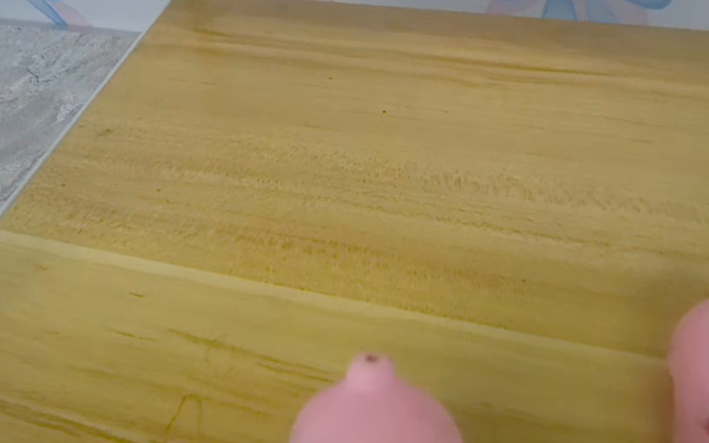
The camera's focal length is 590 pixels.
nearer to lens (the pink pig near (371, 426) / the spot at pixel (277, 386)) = The pink pig near (371, 426)
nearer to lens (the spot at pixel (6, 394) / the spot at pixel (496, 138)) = The spot at pixel (6, 394)
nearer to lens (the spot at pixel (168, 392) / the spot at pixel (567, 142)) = The spot at pixel (168, 392)
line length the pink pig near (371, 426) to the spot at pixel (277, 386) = 3.1 inches
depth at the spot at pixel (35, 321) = 7.2 inches
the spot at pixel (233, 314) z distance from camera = 6.9 inches
